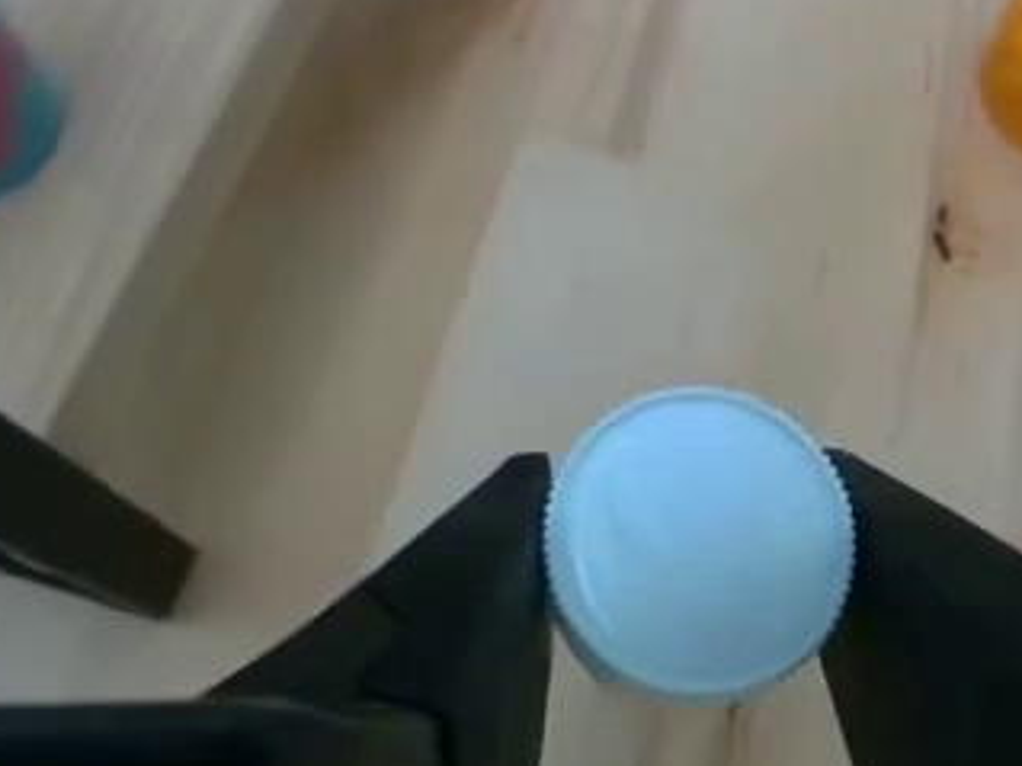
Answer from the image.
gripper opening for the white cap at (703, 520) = 2.6 centimetres
